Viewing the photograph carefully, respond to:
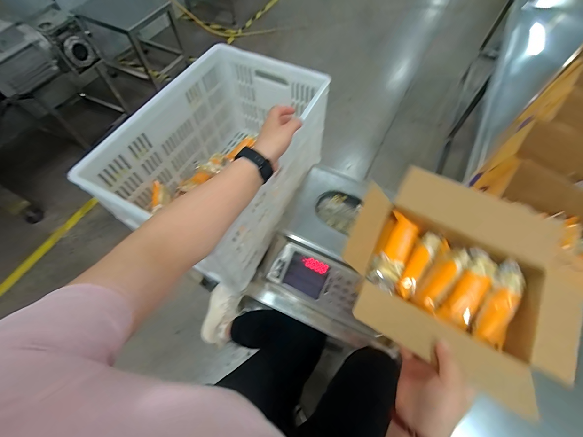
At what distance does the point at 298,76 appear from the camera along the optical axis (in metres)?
0.592

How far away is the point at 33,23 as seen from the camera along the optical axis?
3.386 ft

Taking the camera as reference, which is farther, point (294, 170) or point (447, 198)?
point (294, 170)

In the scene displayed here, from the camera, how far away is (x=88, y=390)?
7.25 inches

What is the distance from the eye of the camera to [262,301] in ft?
2.091

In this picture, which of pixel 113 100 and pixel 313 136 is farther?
pixel 113 100

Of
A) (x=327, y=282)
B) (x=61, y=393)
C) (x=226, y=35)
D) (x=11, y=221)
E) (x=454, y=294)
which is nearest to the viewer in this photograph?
(x=61, y=393)

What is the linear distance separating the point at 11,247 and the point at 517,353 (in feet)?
6.110

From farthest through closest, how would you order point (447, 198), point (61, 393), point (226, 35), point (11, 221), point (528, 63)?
point (226, 35), point (528, 63), point (11, 221), point (447, 198), point (61, 393)

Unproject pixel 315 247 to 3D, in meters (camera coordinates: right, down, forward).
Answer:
(0.057, 0.069, 0.617)

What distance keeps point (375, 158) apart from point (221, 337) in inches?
46.31

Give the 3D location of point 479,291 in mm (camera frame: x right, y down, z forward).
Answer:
(270, 105, 378)

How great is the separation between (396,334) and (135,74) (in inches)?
85.89

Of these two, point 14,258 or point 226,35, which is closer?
point 14,258

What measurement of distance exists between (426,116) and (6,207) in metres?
2.247

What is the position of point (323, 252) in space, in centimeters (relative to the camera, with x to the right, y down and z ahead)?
(7.5, 7.8, 61.3)

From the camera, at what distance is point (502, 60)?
101.6cm

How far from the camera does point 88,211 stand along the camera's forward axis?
1.292 meters

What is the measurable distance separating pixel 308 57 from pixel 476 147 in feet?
4.862

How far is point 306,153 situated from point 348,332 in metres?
0.433

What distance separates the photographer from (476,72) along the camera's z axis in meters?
1.612

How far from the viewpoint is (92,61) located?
1.119 m

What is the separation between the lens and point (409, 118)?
167.5 centimetres
